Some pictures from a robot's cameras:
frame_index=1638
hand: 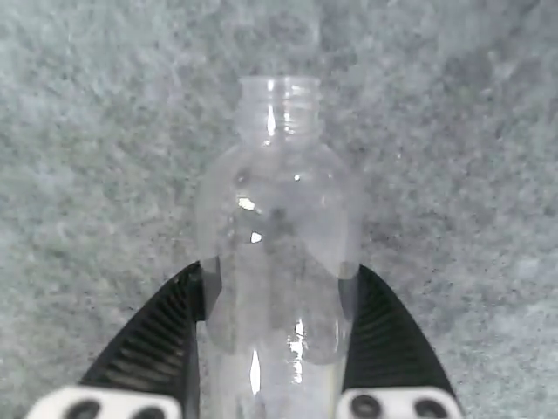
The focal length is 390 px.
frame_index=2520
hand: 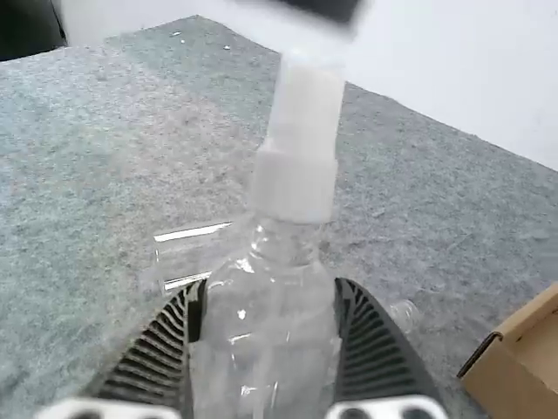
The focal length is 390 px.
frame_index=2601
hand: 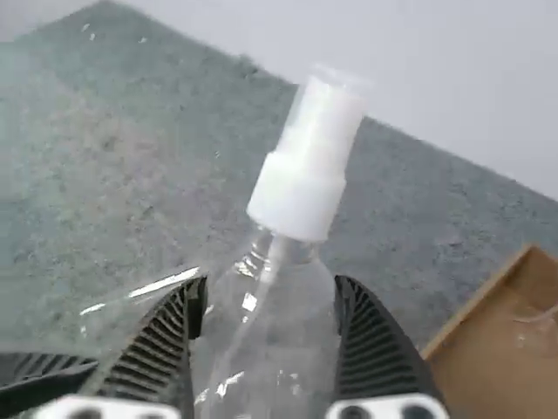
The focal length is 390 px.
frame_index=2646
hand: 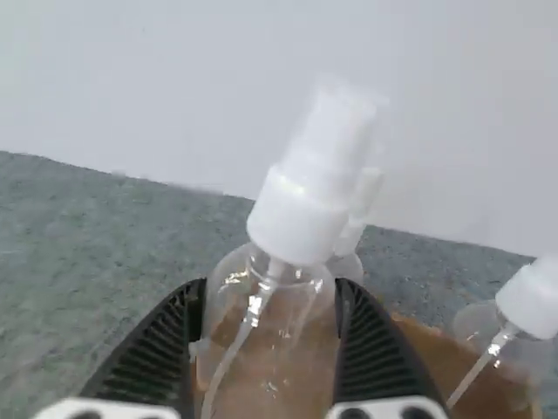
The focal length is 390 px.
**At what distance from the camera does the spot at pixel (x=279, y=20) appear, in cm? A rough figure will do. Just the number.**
35

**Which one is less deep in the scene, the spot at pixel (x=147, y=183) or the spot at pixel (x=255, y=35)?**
spot at pixel (x=255, y=35)

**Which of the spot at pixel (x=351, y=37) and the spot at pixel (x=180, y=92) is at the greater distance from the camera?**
spot at pixel (x=180, y=92)

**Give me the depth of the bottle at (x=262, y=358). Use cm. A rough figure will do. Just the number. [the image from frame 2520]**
12

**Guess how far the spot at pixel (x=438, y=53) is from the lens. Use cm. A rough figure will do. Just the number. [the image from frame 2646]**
34

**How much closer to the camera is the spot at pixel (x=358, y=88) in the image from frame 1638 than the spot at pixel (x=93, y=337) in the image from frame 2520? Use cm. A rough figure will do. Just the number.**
14

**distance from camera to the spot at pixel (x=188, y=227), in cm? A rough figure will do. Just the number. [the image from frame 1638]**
12

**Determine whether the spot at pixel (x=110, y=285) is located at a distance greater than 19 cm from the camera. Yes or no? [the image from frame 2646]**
yes

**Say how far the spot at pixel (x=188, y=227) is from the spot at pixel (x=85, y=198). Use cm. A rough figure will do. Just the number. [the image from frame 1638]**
3

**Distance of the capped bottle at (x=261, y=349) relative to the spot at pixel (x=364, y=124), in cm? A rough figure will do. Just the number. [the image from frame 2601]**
44

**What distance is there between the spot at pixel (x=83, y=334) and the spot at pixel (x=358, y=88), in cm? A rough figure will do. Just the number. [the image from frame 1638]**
12

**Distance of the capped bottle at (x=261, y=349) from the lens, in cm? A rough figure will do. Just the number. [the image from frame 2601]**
12

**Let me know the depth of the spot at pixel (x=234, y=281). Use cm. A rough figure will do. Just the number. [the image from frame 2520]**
12

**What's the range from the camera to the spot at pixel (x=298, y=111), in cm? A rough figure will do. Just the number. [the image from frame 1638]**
11

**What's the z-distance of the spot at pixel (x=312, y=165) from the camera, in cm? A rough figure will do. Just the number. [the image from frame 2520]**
11

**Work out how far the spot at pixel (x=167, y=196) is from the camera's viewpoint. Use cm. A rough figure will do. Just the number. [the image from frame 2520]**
36

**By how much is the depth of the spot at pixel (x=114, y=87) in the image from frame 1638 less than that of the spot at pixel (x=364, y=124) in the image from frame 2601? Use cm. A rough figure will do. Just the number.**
41

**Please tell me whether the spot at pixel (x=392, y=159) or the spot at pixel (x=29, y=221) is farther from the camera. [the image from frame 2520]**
spot at pixel (x=392, y=159)

